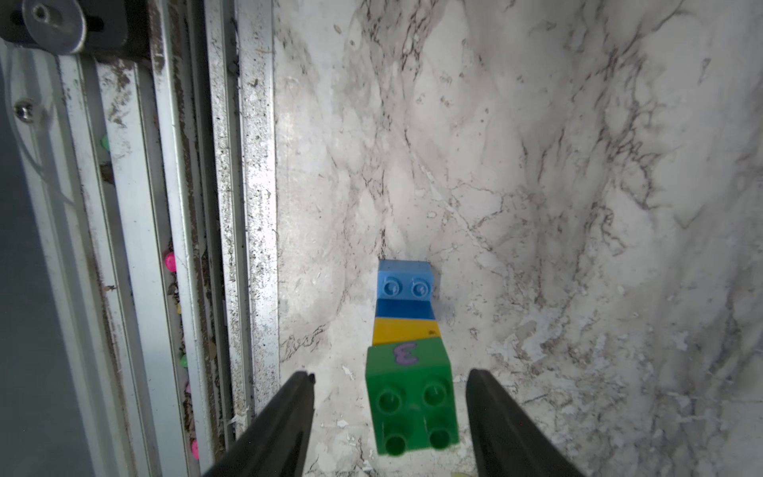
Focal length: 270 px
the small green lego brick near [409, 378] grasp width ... 30 mm.
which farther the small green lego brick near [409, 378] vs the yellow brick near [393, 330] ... The yellow brick.
